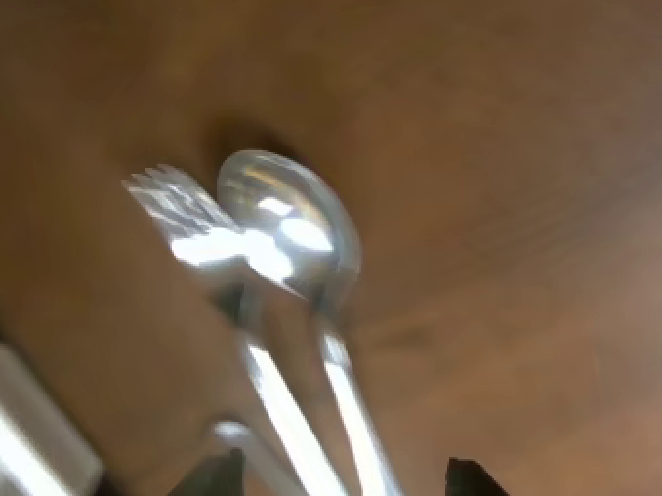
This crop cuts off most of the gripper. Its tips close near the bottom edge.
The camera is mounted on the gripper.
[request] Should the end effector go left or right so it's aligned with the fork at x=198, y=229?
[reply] left
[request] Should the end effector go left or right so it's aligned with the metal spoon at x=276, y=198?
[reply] left
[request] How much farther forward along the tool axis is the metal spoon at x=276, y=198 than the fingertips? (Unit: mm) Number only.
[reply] 156
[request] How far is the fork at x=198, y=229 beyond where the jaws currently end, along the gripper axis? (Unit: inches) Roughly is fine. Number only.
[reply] 7
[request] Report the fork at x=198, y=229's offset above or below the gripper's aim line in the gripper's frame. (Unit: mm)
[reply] down 26
